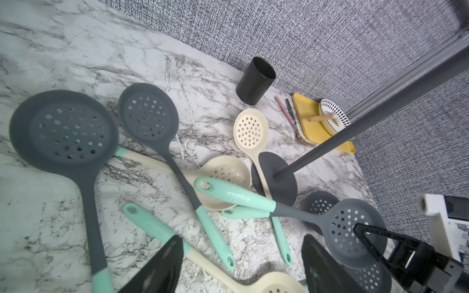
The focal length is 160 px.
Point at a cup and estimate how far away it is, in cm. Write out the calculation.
Location: (259, 75)
Edges: (241, 99), (268, 63)
Size in the image = sqrt((268 - 241)^2 + (99 - 63)^2) = 45 px
Actual size: about 12.1 cm
Distance = focal length * actual size / size in the image = 160 * 12.1 / 45 = 43.0 cm
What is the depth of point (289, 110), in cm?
57.5
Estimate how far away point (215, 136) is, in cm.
37.1
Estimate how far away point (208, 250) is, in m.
0.260
